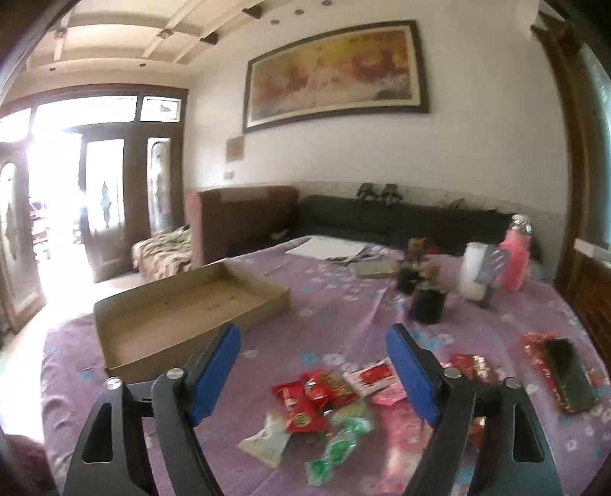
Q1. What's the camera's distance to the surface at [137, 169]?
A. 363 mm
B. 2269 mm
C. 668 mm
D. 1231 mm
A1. B.

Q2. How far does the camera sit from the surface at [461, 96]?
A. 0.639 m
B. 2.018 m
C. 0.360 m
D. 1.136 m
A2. D.

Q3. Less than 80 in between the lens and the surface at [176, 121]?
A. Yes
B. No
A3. B.

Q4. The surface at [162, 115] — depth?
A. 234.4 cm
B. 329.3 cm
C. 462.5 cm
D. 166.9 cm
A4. A.

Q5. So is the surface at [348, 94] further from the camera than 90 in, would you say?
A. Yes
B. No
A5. B.

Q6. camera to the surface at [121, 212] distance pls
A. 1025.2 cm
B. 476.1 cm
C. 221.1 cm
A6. C.

